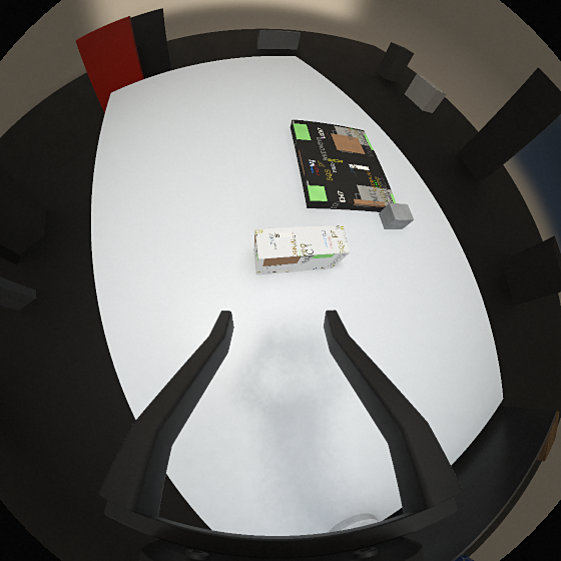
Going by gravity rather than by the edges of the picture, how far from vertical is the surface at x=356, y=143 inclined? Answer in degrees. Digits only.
90

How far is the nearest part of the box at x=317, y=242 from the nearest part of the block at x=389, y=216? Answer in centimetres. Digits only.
10.7

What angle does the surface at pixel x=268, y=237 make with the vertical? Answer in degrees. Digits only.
90

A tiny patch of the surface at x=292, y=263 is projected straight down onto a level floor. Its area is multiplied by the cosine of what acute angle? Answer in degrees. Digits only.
90

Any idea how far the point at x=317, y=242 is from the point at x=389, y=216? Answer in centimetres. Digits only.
15.5

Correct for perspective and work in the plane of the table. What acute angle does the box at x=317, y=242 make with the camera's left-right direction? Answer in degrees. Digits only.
8

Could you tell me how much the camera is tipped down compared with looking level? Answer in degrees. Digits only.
73

